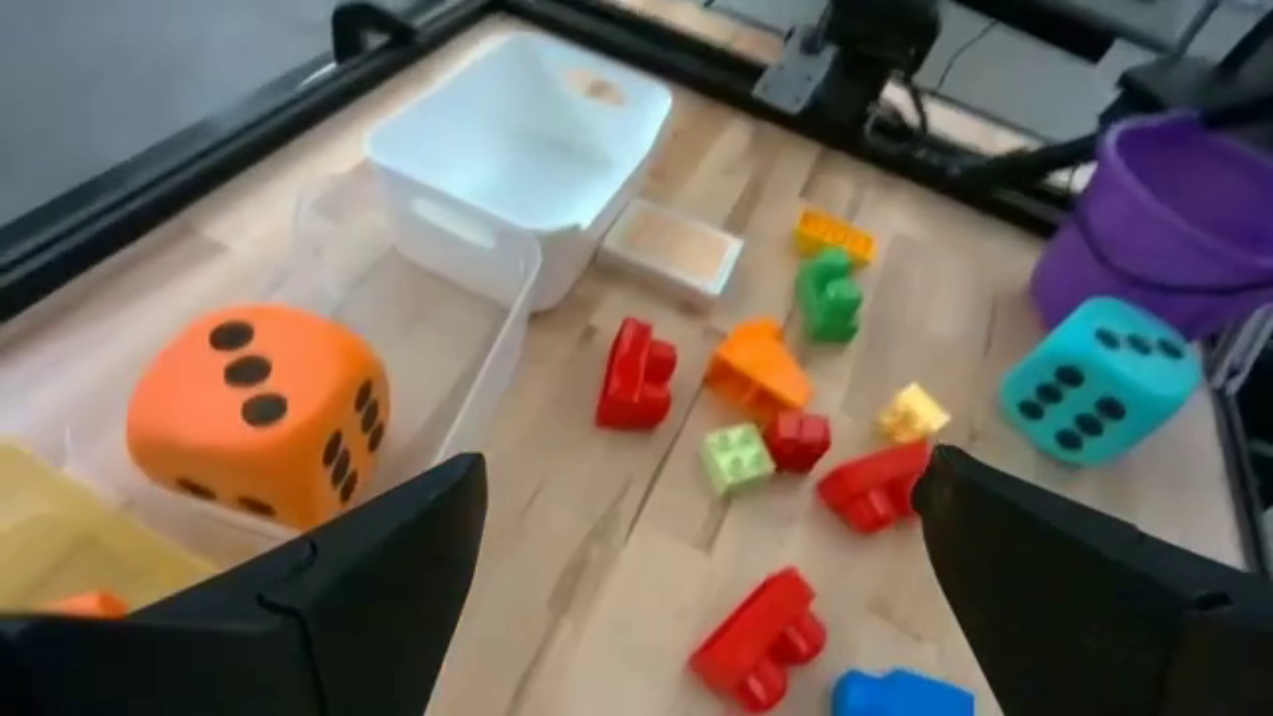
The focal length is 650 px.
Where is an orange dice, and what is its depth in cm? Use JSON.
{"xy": [259, 408], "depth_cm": 25.9}
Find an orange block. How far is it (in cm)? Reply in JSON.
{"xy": [758, 378], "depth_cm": 39.0}
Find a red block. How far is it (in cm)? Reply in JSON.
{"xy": [770, 637], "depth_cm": 29.8}
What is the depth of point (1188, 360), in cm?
39.7
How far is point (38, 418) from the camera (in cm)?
32.6
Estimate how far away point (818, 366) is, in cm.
44.8
